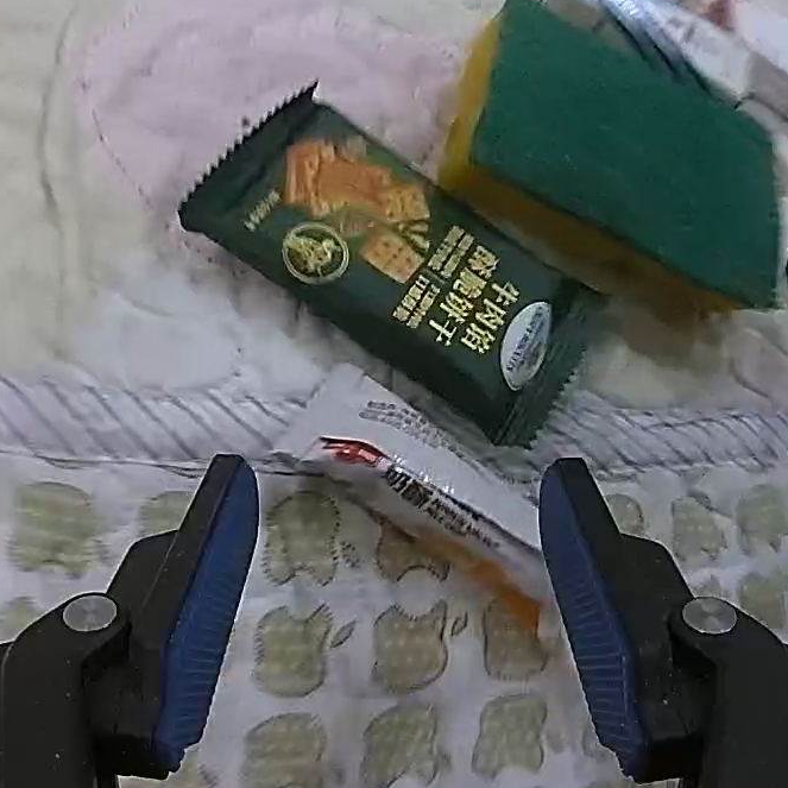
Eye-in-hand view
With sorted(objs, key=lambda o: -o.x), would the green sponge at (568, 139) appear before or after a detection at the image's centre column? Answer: before
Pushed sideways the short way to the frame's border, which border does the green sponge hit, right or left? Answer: right
